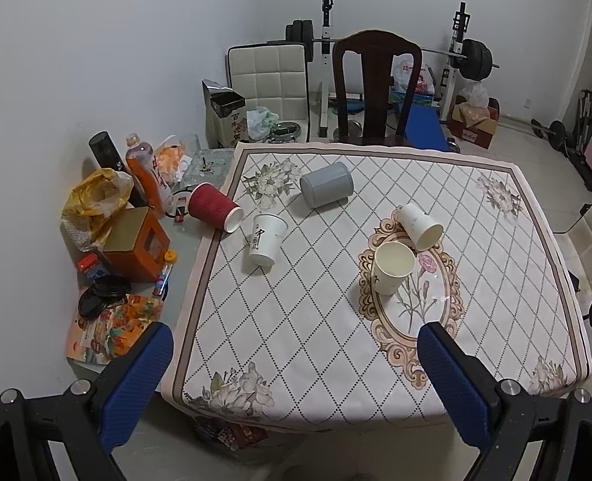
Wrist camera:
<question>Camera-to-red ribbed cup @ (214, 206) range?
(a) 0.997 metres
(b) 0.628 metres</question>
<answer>(b) 0.628 metres</answer>
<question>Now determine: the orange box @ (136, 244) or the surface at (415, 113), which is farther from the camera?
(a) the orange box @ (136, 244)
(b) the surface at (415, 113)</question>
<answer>(b) the surface at (415, 113)</answer>
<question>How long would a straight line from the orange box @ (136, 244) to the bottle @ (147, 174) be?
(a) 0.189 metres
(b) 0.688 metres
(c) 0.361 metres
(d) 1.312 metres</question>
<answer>(a) 0.189 metres</answer>
